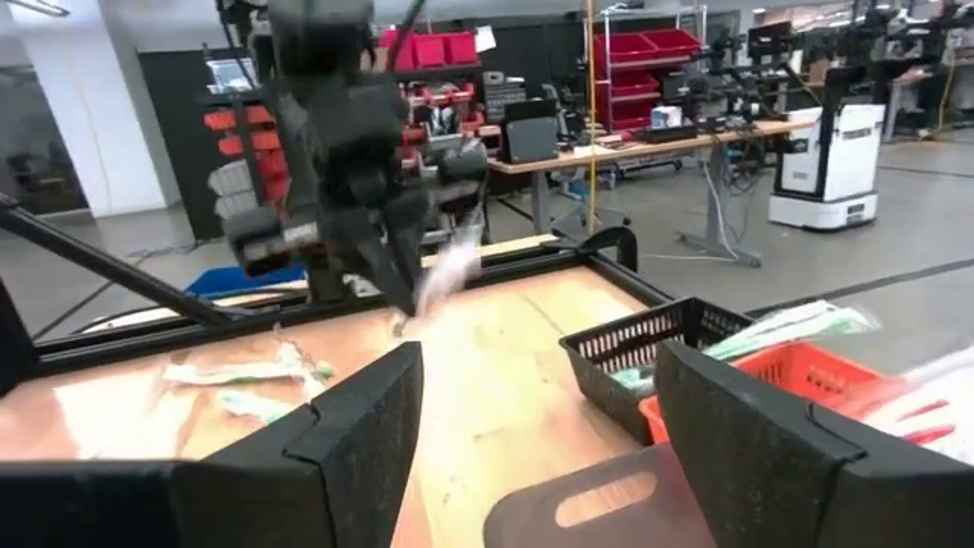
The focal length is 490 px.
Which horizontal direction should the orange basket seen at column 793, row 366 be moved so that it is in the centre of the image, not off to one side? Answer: left
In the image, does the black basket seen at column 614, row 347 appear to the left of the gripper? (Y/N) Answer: N
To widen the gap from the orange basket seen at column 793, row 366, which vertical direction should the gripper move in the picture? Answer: up
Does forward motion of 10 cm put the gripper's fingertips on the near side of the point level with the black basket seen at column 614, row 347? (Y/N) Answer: Y
